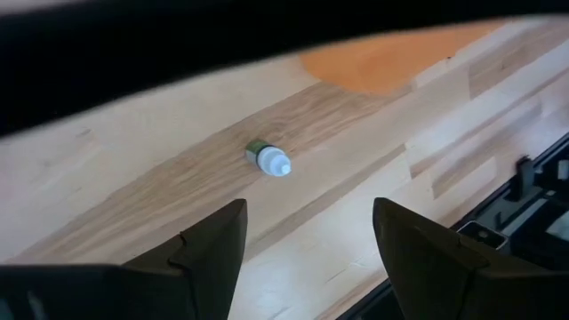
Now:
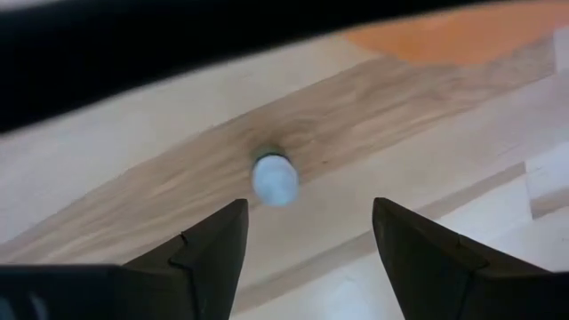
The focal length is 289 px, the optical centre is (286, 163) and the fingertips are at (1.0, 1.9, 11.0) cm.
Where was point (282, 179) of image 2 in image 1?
[284, 160]
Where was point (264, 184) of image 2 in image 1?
[272, 164]
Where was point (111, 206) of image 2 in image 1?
[140, 196]
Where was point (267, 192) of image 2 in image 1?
[275, 168]
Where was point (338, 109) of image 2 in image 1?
[298, 116]
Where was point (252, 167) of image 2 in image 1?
[257, 155]
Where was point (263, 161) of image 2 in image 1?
[266, 149]
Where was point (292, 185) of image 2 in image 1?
[289, 163]
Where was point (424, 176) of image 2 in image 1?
[351, 156]
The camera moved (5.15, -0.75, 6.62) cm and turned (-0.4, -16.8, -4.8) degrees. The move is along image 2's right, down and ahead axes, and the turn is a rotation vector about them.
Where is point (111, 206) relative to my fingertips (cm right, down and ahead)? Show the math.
Same point in image 1: (140, 196)
Lens distortion: small
Without the rotation = (140, 196) rotated by (0.4, 16.8, 4.8) degrees = (233, 183)
Shift in x = 233 - 111 = 122 px
Pixels from centre = 233 - 286 = -53 px
Depth = (focal length * move right - pixels from centre * move ahead) / shift = (289 * 5.15 - (-53) * 6.62) / 122 = (1488.35 - (-350.86)) / 122 = 1839.21 / 122 = 15.1 cm
Right of the camera = (x - centre x) * depth / focal length = (111 - 286) * 15.1 / 289 = -9.1 cm
Down from the camera = (y - centre y) * depth / focal length = (206 - 163) * 15.1 / 289 = 2.2 cm
Offset = (right, down, depth) - fingertips = (-9.1, 2.2, 15.1) - (1.0, 1.9, 11.0) = (-10.1, 0.3, 4.1) cm
Between the fingers? no
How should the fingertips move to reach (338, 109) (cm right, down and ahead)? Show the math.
Same point in image 1: (298, 116)
Lens distortion: small
Without the rotation = (298, 116) rotated by (0.4, 16.8, 4.8) degrees = (391, 116)
Shift in x = 391 - 338 = 53 px
Pixels from centre = 391 - 286 = 105 px
Depth = (focal length * move right - pixels from centre * move ahead) / shift = (289 * 5.15 - 105 * 6.62) / 53 = (1488.35 - 695.1) / 53 = 793.25 / 53 = 15.0 cm
Right of the camera = (x - centre x) * depth / focal length = (338 - 286) * 15.0 / 289 = 2.7 cm
Down from the camera = (y - centre y) * depth / focal length = (109 - 163) * 15.0 / 289 = -2.8 cm
Offset = (right, down, depth) - fingertips = (2.7, -2.8, 15.0) - (1.0, 1.9, 11.0) = (1.7, -4.7, 4.0) cm
Between the fingers? no
